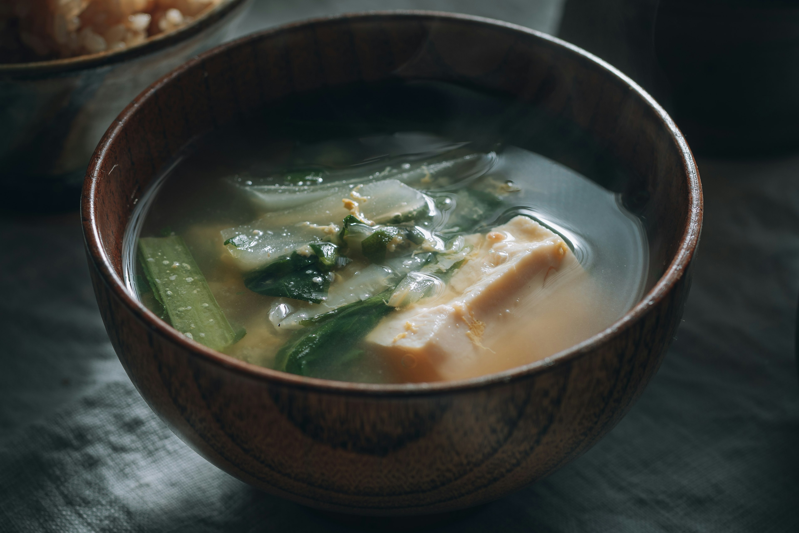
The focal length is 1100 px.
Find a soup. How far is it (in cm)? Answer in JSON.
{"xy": [388, 238], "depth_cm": 24.0}
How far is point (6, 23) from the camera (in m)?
0.313
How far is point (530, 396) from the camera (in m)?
0.186
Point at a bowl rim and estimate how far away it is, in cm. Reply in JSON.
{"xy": [392, 388], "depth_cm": 18.0}
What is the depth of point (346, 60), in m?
0.276
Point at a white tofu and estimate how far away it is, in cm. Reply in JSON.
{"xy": [474, 304], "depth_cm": 22.3}
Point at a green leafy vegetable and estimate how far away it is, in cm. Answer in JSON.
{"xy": [332, 336], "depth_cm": 22.3}
